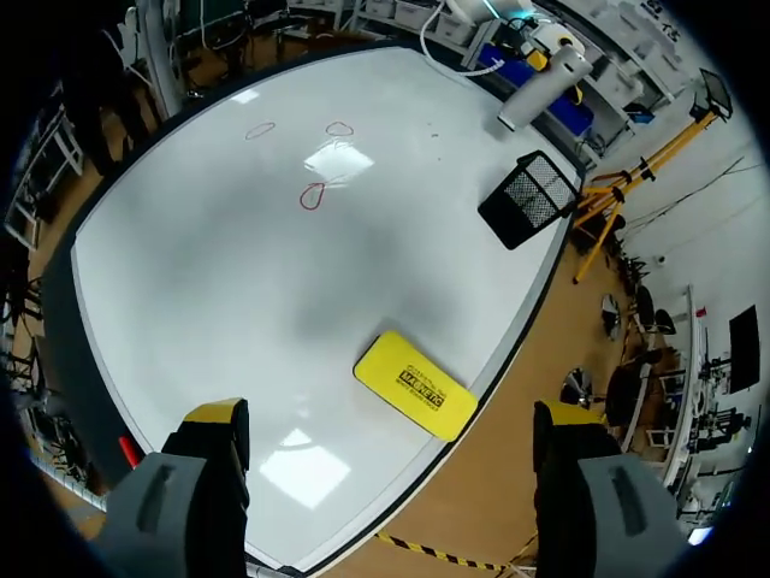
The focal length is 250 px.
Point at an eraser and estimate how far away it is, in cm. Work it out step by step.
Pixel: (415, 385)
Opposite edges: (397, 410), (436, 363)
Size in pixels = √((436 - 397)² + (410 - 363)²) = 61 px
Physical size ≈ 5.0 cm
Depth = focal length · physical size / size in pixels = 250 · 5.0 / 61 = 20.5 cm
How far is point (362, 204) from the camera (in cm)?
26.5
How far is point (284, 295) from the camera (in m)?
0.219
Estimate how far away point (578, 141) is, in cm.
109.2
